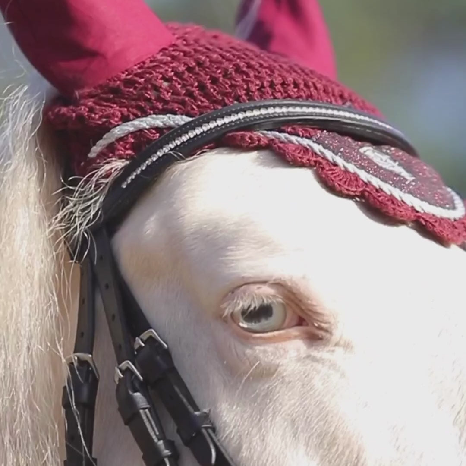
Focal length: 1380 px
Tell me how wide the bridle strap near (237, 122) is.
Approximately 1.6 centimetres.
What's the distance from my viewpoint to the glitter patch on bonnet near (395, 175)?
Approximately 92.7 centimetres.
